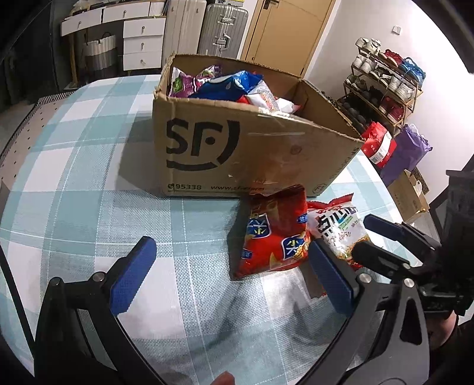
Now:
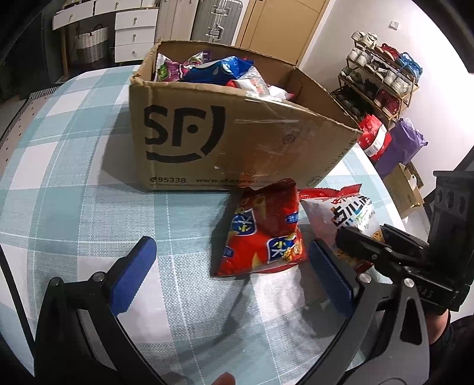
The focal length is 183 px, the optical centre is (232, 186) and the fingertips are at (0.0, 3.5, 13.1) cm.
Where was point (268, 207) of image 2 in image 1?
[280, 210]
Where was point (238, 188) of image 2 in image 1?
[249, 195]
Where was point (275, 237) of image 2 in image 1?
[288, 236]
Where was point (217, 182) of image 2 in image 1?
[231, 189]
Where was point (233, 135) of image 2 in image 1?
[245, 146]
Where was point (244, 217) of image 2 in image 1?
[258, 221]
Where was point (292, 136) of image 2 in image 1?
[299, 147]
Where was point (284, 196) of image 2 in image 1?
[295, 200]
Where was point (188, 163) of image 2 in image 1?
[205, 171]
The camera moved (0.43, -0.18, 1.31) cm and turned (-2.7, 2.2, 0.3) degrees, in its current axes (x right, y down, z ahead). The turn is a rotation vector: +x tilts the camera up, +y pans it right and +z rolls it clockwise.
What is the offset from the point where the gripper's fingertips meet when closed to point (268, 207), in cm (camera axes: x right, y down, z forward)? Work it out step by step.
Same point in image 1: (280, 210)
Lens distortion: small
Corrected for the turn = (280, 210) rotated by (2.7, -2.2, -0.3) degrees = (272, 201)
Parallax in y = 201 − 207 = -6 px, too small to triangulate
Depth by eye ≈ 13.7 cm
Right of the camera = (x − centre x) × depth / focal length = (268 − 232) × 13.7 / 183 = 2.7 cm
Down from the camera = (y − centre y) × depth / focal length = (207 − 186) × 13.7 / 183 = 1.6 cm
Offset = (right, down, depth) − fingertips = (2.7, 1.6, 13.7) − (0.0, 3.5, 13.1) = (2.7, -1.9, 0.6) cm
Would the fingertips close on that exact spot? maybe
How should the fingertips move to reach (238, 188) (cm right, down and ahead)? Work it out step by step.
Same point in image 1: (249, 195)
Lens distortion: small
Corrected for the turn = (249, 195) rotated by (2.7, -2.2, -0.3) degrees = (242, 186)
Parallax in x = 242 − 238 = 4 px, too small to triangulate
Depth by eye ≈ 17.6 cm
Right of the camera = (x − centre x) × depth / focal length = (238 − 232) × 17.6 / 183 = 0.6 cm
Down from the camera = (y − centre y) × depth / focal length = (188 − 186) × 17.6 / 183 = 0.2 cm
Offset = (right, down, depth) − fingertips = (0.6, 0.2, 17.6) − (0.0, 3.5, 13.1) = (0.6, -3.3, 4.5) cm
Would the fingertips close on that exact spot? no
